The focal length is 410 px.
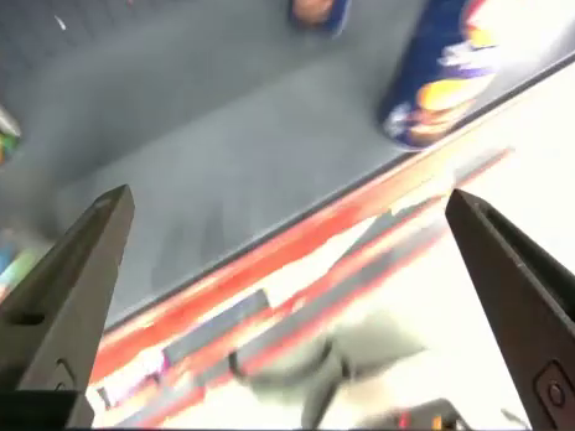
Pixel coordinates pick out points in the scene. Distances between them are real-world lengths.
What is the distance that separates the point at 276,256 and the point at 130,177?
6.32 inches

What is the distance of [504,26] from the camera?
10.10 inches

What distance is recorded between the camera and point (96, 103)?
1.350ft

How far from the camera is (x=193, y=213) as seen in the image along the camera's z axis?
0.363m

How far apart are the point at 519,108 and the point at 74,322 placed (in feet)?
1.516

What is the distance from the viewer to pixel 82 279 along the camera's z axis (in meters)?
0.087

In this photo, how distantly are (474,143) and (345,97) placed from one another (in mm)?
138

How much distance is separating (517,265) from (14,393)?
10.2 centimetres

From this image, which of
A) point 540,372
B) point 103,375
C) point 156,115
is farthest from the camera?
point 156,115

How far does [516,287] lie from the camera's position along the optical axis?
9.4cm

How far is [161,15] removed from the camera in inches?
18.00

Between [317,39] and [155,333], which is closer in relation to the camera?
[155,333]

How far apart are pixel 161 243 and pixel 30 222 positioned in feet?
0.414

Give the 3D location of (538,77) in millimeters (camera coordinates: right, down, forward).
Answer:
(258, -142, 429)

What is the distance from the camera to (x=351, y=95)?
419mm

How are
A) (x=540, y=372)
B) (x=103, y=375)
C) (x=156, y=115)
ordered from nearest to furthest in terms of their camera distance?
(x=540, y=372)
(x=103, y=375)
(x=156, y=115)

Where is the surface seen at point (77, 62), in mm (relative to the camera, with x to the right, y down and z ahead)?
(-234, -171, 433)

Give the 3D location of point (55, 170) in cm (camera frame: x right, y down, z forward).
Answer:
(-22.7, -4.4, 37.8)

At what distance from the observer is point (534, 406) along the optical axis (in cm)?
9.0

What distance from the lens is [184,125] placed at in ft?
1.321

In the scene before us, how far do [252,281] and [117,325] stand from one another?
0.119 m

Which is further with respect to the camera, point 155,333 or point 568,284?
point 155,333
